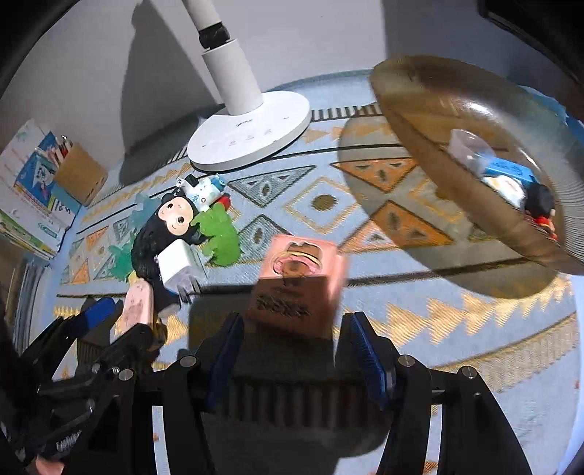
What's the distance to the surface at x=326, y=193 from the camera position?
0.171 metres
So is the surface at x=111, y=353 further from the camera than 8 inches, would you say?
nope
